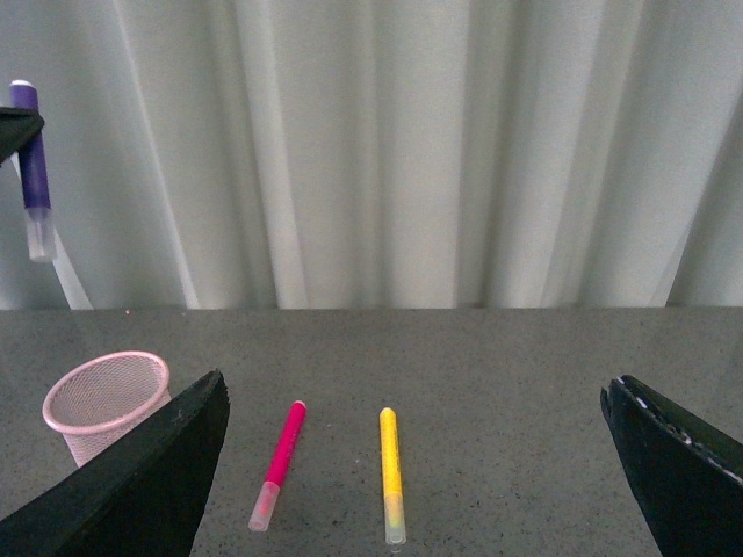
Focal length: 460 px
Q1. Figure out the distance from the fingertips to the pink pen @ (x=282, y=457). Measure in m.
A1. That's about 0.350 metres.

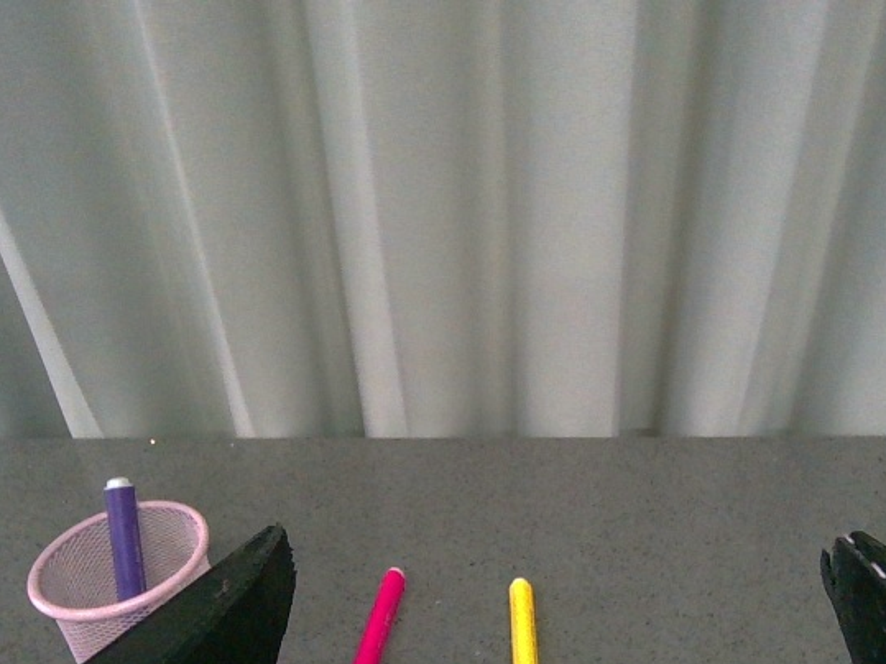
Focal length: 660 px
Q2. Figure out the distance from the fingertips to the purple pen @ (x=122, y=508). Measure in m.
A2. That's about 0.359 metres.

